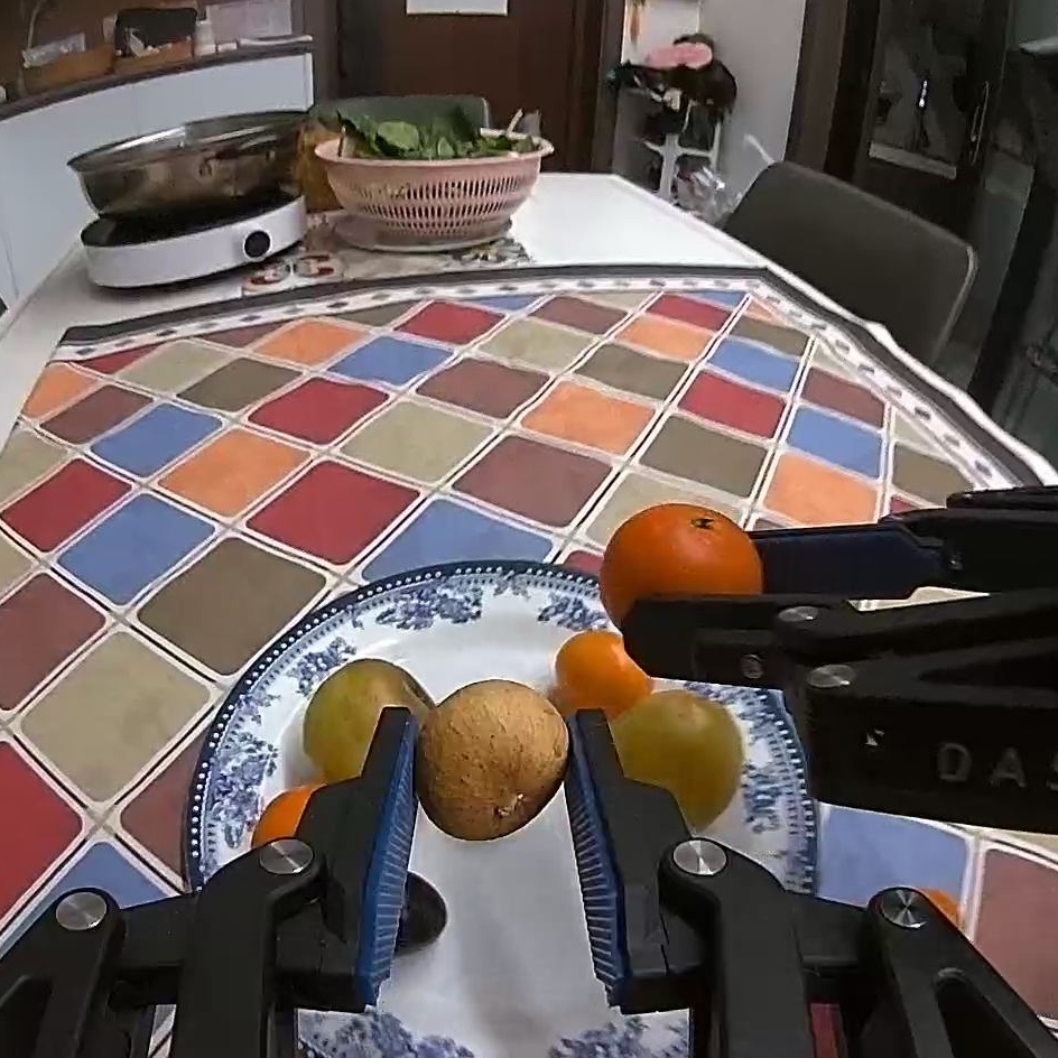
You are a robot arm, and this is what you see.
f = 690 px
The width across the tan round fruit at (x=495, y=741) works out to 23 mm.
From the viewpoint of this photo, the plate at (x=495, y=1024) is 168 mm away.
